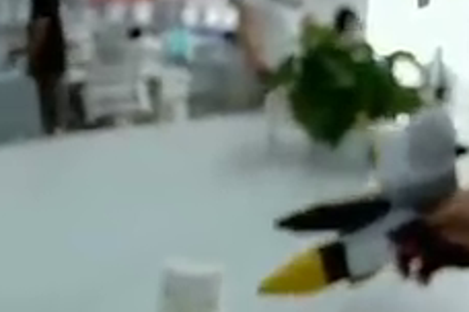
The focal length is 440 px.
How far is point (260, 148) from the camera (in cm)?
111.0
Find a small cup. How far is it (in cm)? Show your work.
Pixel: (192, 286)
Edge pixels: (159, 306), (221, 306)
Size in the image = 221 − 159 = 62 px
Actual size ≈ 5.4 cm
Depth = focal length × actual size / size in the image = 440 × 5.4 / 62 = 38.3 cm
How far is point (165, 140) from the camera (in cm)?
117.9
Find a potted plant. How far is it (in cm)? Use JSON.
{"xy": [342, 89], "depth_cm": 81.7}
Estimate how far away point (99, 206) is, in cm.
72.3
